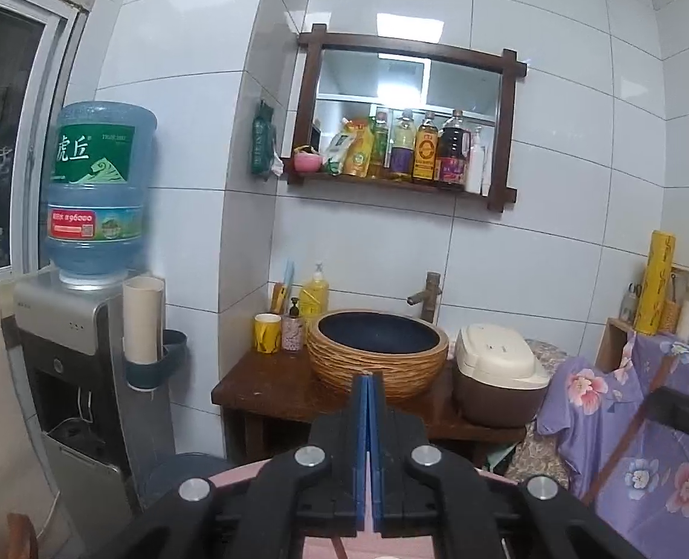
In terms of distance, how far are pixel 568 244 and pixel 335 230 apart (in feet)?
2.704

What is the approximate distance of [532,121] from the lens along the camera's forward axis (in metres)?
1.074

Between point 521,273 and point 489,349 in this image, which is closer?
point 489,349

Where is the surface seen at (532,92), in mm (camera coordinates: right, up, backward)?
(644, 663, -1052)

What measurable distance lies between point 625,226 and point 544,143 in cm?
45.7

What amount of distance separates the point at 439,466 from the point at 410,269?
3.778ft

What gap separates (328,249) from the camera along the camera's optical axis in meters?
1.230

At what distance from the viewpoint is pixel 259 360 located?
1054mm

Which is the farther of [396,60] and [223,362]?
[396,60]

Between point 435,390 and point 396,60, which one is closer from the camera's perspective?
point 435,390

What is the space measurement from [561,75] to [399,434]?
1432 mm

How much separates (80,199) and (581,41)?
65.36 inches

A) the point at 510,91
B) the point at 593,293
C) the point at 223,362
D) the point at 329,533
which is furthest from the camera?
the point at 593,293

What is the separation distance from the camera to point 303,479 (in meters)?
0.079

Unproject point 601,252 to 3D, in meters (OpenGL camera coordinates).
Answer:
(0.938, 0.106, -1.123)

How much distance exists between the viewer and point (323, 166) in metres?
1.106

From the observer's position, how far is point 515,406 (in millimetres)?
749

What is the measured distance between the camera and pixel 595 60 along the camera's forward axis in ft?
3.232

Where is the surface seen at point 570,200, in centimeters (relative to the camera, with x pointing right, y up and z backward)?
(78.9, 28.4, -110.7)

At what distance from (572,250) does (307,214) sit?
0.940 m

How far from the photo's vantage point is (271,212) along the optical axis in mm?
1189

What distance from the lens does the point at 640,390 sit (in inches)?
33.58

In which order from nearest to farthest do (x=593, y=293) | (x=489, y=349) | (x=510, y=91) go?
(x=489, y=349), (x=510, y=91), (x=593, y=293)
